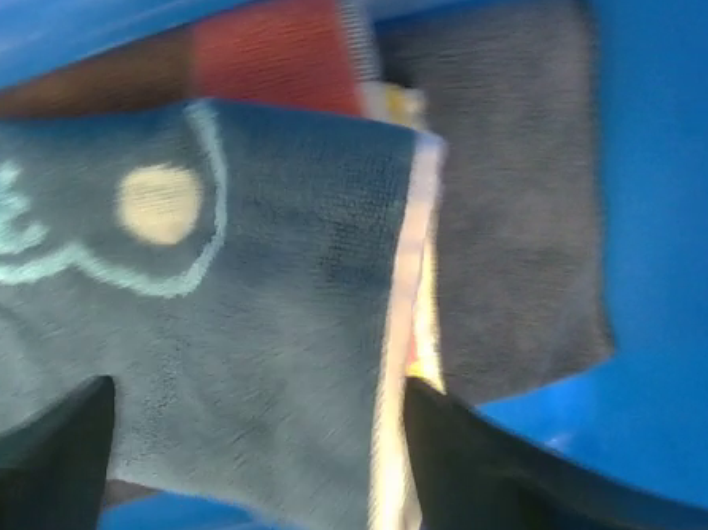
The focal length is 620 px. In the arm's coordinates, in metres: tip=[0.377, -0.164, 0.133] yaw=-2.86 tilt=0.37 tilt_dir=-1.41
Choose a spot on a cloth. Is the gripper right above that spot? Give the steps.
Cloth: at (215, 254)
Spot straight below the gripper: (252, 311)
Offset right in the image ≈ -0.010 m
Offset up in the image ≈ 0.014 m
Image right, in the arm's axes = (cos(yaw), sin(yaw)) = (cos(-2.86), sin(-2.86)) = (-0.961, -0.278)
Image up, in the arm's axes = (-sin(yaw), cos(yaw)) = (0.278, -0.961)
Move = offset right · image right + offset up · image up = -0.010 · (-0.961, -0.278) + 0.014 · (0.278, -0.961) = (0.014, -0.011) m
New position = tip + move = (0.377, -0.164) + (0.014, -0.011) = (0.391, -0.175) m
Length of the move = √(0.014² + (-0.011)²) = 0.018 m
Lined up (within 0.02 m)? 0.018 < 0.02, so yes
